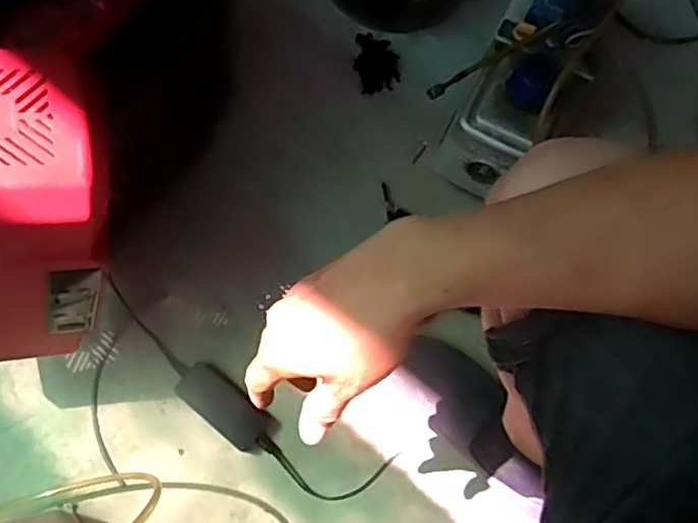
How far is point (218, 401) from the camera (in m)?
0.795
